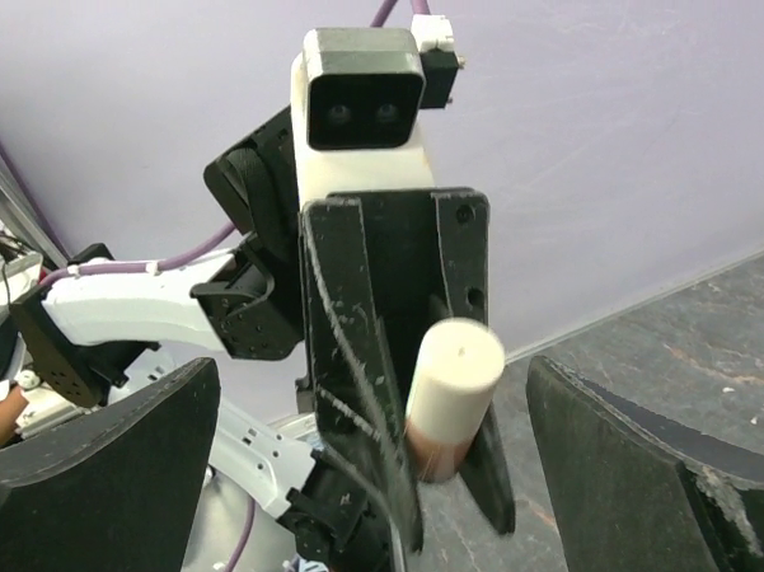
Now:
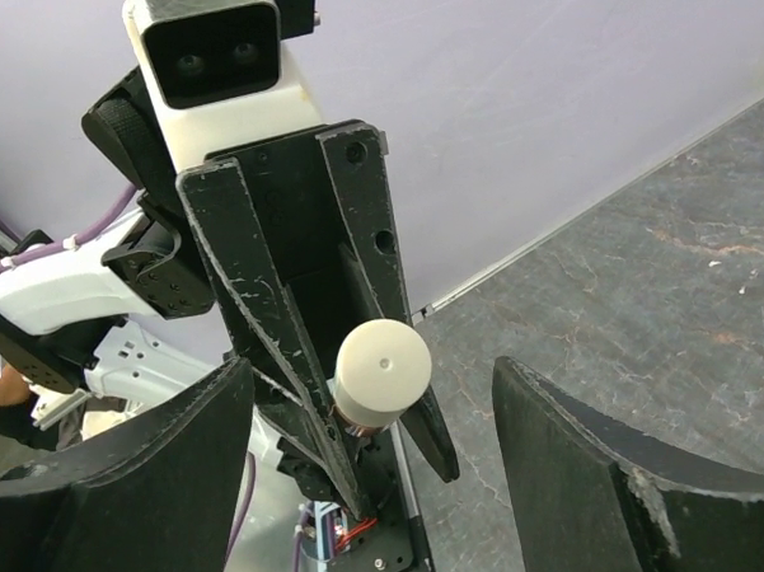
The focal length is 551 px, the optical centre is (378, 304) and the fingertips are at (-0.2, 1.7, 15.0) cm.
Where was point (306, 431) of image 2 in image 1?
[365, 464]
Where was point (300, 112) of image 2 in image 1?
[418, 173]
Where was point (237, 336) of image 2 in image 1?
[318, 360]
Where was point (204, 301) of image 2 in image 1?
[285, 348]
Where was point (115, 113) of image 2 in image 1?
[242, 159]
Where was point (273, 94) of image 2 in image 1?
[399, 154]
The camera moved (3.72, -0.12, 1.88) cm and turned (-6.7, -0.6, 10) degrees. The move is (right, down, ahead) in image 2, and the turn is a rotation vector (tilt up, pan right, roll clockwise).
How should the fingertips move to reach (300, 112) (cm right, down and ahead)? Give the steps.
Match in image 1: (418, 173)
Lens distortion: small
With the camera's turn undone = (418, 173) rotated by (6.7, 0.6, -10) degrees = (395, 97)
Shift in x = 395 − 300 = 95 px
Pixels from centre = 395 − 378 = 17 px
Depth = (focal length × move right − pixels from centre × move ahead) ÷ shift = (551 × 3.72 − 17 × 1.88) ÷ 95 = (2049.72 − 31.96) ÷ 95 = 2017.76 ÷ 95 = 21.2 cm
Right of the camera = (x − centre x) × depth ÷ focal length = (300 − 378) × 21.2 ÷ 551 = -3.0 cm
Down from the camera = (y − centre y) × depth ÷ focal length = (112 − 304) × 21.2 ÷ 551 = -7.4 cm
From the fingertips = (right, down, depth) − fingertips = (-3.0, -7.4, 21.2) − (-0.2, 1.7, 15.0) = (-2.8, -9.1, 6.2) cm
If I closed now, would that point be between the fingertips? no
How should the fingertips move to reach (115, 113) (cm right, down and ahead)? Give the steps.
Match in image 1: (242, 159)
Lens distortion: small
With the camera's turn undone = (242, 159) rotated by (6.7, 0.6, -10) degrees = (214, 115)
Shift in x = 214 − 115 = 99 px
Pixels from centre = 214 − 378 = -164 px
Depth = (focal length × move right − pixels from centre × move ahead) ÷ shift = (551 × 3.72 − (-164) × 1.88) ÷ 99 = (2049.72 − (-308.32)) ÷ 99 = 2358.04 ÷ 99 = 23.8 cm
Right of the camera = (x − centre x) × depth ÷ focal length = (115 − 378) × 23.8 ÷ 551 = -11.4 cm
Down from the camera = (y − centre y) × depth ÷ focal length = (113 − 304) × 23.8 ÷ 551 = -8.3 cm
From the fingertips = (right, down, depth) − fingertips = (-11.4, -8.3, 23.8) − (-0.2, 1.7, 15.0) = (-11.2, -10.0, 8.8) cm
If I closed now, would that point be between the fingertips? no
